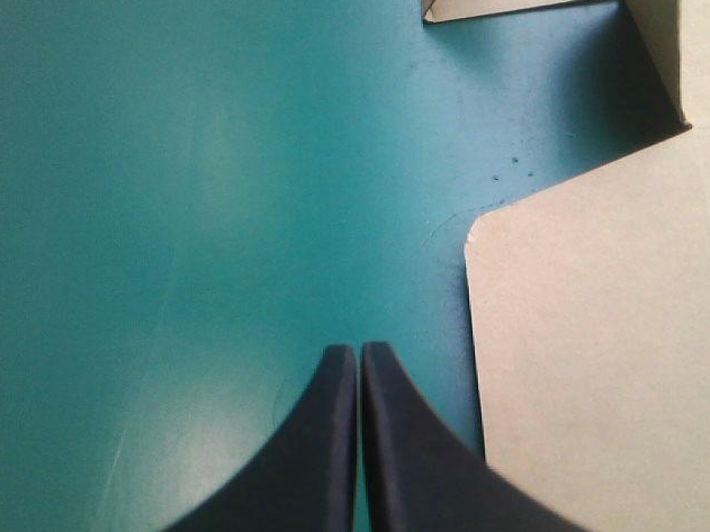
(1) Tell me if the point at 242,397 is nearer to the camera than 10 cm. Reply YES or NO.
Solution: NO
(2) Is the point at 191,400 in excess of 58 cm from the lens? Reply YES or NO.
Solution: NO
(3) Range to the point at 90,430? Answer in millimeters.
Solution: 285 mm
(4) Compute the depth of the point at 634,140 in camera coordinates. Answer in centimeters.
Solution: 27.4 cm
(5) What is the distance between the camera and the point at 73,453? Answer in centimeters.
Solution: 28.4 cm
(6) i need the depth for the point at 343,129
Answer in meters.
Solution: 0.301 m
